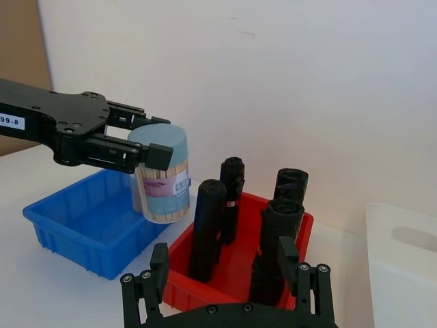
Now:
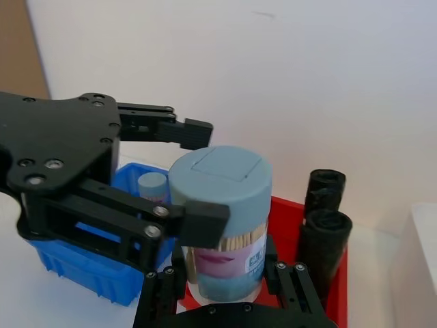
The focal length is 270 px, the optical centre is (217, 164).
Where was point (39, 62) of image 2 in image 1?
[47, 64]
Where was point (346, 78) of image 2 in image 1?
[317, 92]
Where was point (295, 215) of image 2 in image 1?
hidden
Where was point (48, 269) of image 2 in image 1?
[43, 246]
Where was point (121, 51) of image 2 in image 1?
[122, 58]
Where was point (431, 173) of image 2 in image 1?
[389, 179]
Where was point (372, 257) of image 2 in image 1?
[336, 252]
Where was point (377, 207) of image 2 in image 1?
[345, 209]
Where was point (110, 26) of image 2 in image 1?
[114, 35]
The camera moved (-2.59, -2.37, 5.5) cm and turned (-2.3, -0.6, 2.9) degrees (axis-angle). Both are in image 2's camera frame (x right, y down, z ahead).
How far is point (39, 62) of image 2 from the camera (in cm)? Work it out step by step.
Match in image 1: (47, 64)
Lens distortion: small
Corrected for the turn = (47, 64) rotated by (2.3, 0.6, -2.9) degrees = (43, 61)
Disparity in x = 43 - 39 = 4 px, too small to triangulate
Estimated depth ≈ 70.8 cm
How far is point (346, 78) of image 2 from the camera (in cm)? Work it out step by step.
Match in image 1: (317, 92)
Lens distortion: small
Corrected for the turn = (317, 92) rotated by (2.3, 0.6, -2.9) degrees = (317, 75)
Disparity in x = 317 - 346 = -29 px
Pixels from centre = 317 - 217 = 100 px
Depth = (focal length * move right - pixels from centre * move ahead) / disparity = (270 * (-2.59) - 100 * 5.5) / (-29) = (-699.3 - 550) / (-29) = -1249.3 / (-29) = 43.1 cm
